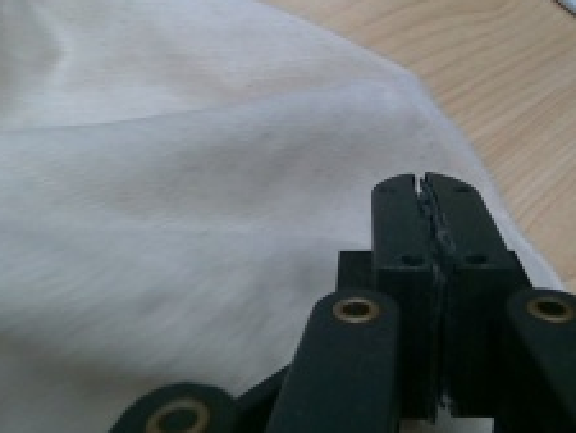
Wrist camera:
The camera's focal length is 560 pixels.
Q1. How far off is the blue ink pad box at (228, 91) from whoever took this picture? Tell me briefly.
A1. I can't see the blue ink pad box here.

Q2. I need to know which is nearer the camera, point (305, 216) or point (408, 313). Answer in a sentence.
A2. Out of point (305, 216) and point (408, 313), closest to the camera is point (408, 313).

Q3. The cloth at (75, 201) — depth? Answer in a sentence.
A3. From where the picture was taken, the cloth at (75, 201) is about 17.0 cm away.

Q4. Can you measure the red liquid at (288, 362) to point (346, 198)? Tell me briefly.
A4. The camera can't see the red liquid from here.

